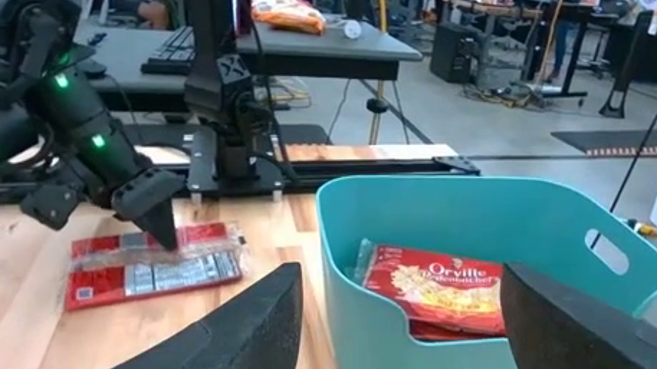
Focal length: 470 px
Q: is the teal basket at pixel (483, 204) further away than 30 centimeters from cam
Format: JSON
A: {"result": true}
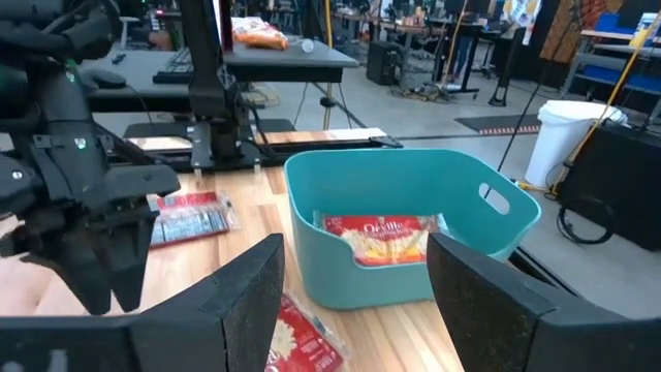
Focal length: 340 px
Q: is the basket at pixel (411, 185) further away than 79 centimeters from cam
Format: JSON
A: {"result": false}
